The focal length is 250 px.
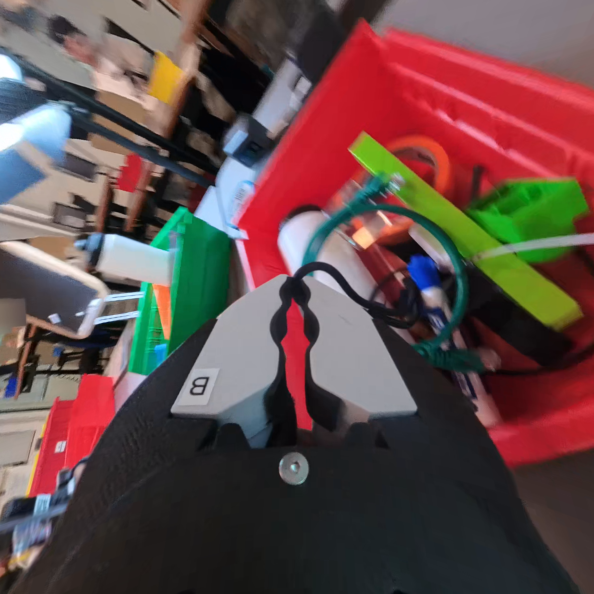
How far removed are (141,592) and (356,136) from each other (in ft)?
1.029

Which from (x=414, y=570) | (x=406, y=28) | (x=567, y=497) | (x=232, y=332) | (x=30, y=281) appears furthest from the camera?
(x=30, y=281)

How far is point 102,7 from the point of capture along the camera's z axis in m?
3.464

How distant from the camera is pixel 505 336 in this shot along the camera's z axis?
0.166m

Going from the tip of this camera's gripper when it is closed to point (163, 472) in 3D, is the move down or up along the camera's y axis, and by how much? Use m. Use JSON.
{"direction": "down", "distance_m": 0.044}

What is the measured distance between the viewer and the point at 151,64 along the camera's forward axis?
68.20 inches

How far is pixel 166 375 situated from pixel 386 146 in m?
0.301

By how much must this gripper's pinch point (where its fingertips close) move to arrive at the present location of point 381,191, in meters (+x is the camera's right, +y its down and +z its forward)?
(0.066, -0.071, 0.047)

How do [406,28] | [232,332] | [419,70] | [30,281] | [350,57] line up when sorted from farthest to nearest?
[30,281]
[406,28]
[350,57]
[419,70]
[232,332]

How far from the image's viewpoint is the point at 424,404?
6.5cm

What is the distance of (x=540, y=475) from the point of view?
154 millimetres

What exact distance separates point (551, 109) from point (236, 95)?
2137 mm

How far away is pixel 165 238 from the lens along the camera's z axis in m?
0.523

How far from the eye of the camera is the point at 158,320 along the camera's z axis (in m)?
0.565

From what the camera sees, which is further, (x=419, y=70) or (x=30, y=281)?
(x=30, y=281)

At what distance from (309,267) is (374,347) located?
66 millimetres

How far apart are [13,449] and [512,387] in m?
7.212

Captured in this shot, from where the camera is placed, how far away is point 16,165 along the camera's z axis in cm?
52.8

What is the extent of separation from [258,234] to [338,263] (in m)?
0.131

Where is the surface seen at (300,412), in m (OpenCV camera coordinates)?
(0.003, 0.083, 0.181)

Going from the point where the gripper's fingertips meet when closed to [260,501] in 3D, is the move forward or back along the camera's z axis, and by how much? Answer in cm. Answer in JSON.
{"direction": "back", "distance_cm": 9.9}

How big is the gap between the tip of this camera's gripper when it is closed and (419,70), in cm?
18.0

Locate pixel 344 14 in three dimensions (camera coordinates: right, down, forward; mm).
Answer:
(74, -443, 391)

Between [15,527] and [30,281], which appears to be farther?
[30,281]

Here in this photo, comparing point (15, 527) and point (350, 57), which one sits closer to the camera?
point (350, 57)

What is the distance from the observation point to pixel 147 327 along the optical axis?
55.3cm

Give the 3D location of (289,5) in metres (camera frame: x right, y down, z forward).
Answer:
(-0.065, -2.483, 2.124)
